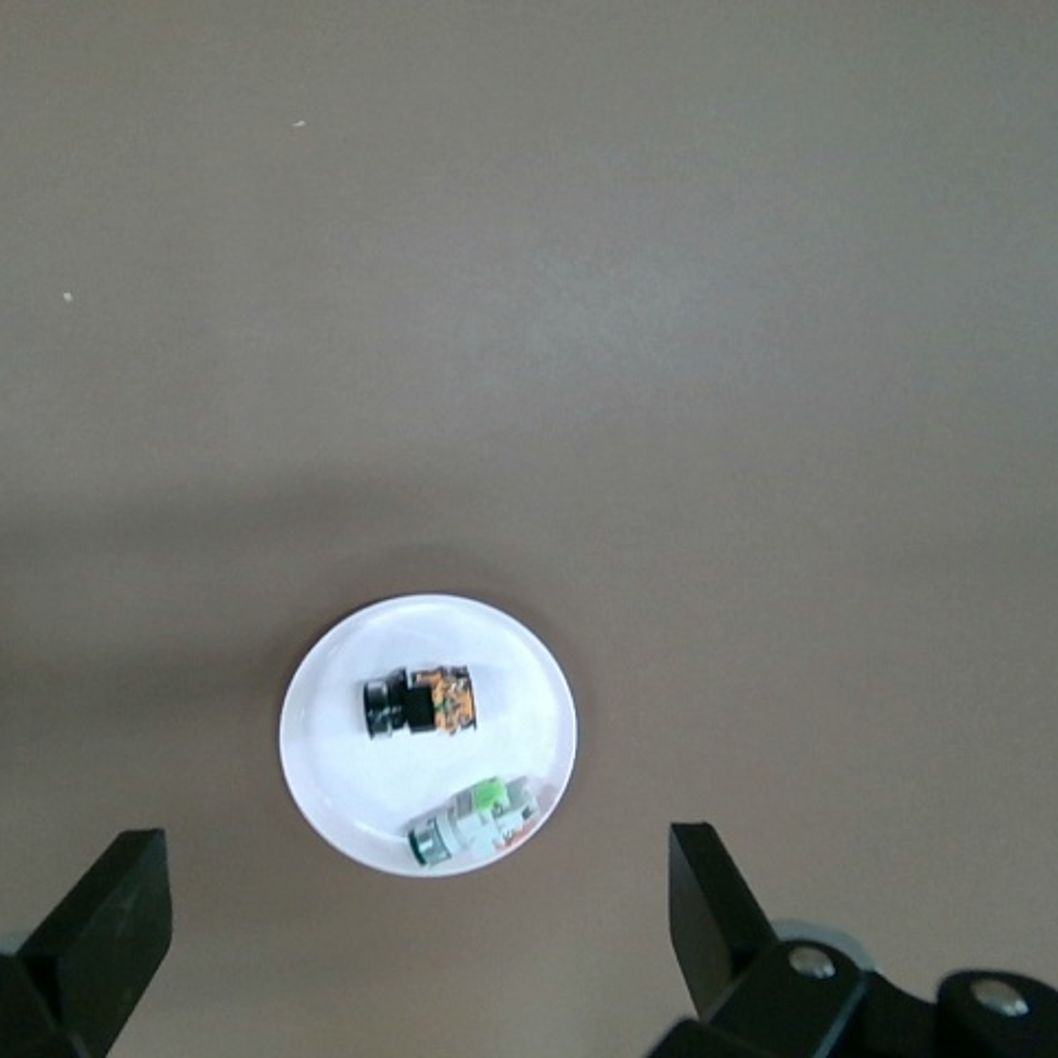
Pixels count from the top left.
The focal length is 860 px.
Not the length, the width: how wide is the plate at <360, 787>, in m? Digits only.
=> 0.186
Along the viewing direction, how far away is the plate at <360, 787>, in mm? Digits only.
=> 549
